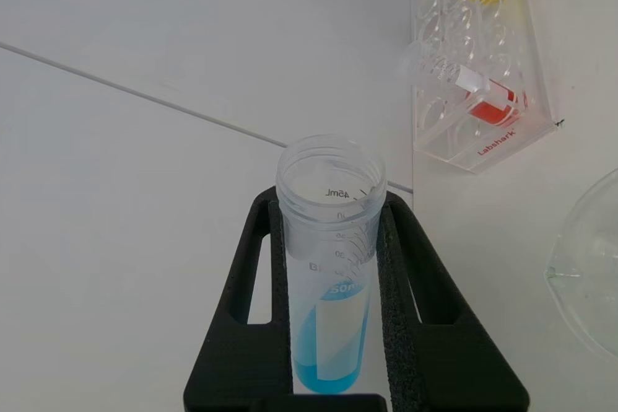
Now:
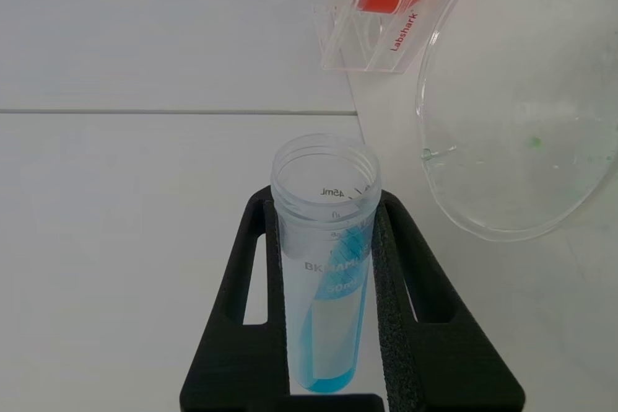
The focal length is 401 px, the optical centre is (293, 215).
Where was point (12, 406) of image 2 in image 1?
[30, 372]
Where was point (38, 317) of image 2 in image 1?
[80, 290]
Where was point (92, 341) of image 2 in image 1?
[124, 330]
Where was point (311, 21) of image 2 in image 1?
[391, 96]
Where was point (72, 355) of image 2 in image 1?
[101, 338]
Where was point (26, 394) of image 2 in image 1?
[47, 365]
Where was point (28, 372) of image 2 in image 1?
[55, 343]
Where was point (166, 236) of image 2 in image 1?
[218, 250]
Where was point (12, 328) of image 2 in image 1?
[53, 294]
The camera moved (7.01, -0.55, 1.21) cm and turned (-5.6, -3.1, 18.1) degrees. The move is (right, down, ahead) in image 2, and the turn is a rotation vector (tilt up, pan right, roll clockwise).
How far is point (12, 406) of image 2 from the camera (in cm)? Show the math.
Match in image 1: (30, 372)
Lens distortion: small
Without the rotation = (30, 372) rotated by (5.6, 3.1, -18.1) degrees = (120, 390)
Parallax in x = 120 − 12 = 108 px
Pixels from centre = 120 − 293 = -173 px
Depth = (focal length × move right − pixels from centre × move ahead) ÷ parallax = (401 × 7.01 − (-173) × 1.21) ÷ 108 = (2811.01 − (-209.33)) ÷ 108 = 3020.34 ÷ 108 = 28.0 cm
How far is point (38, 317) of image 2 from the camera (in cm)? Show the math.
Match in image 1: (80, 290)
Lens distortion: small
Without the rotation = (80, 290) rotated by (5.6, 3.1, -18.1) degrees = (137, 305)
Parallax in x = 137 − 38 = 99 px
Pixels from centre = 137 − 293 = -156 px
Depth = (focal length × move right − pixels from centre × move ahead) ÷ parallax = (401 × 7.01 − (-156) × 1.21) ÷ 99 = (2811.01 − (-188.76)) ÷ 99 = 2999.77 ÷ 99 = 30.3 cm
